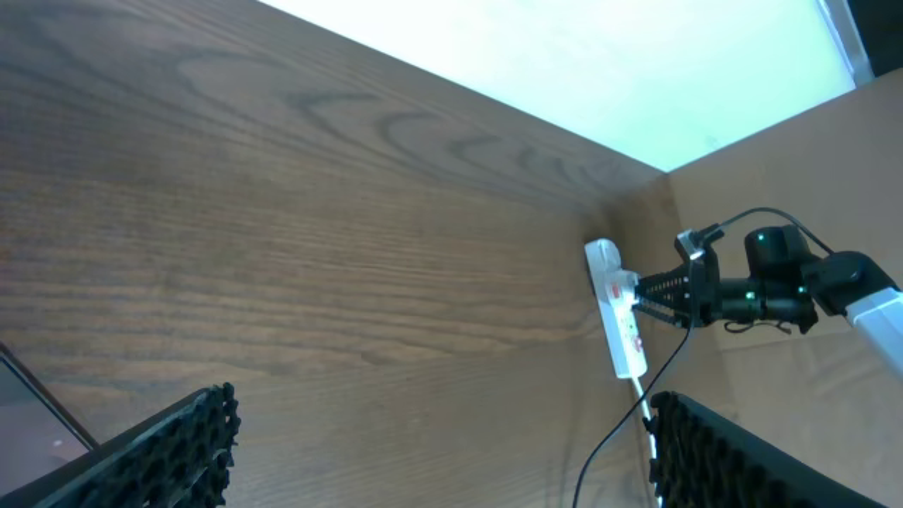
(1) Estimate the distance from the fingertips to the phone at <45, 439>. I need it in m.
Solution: 0.276
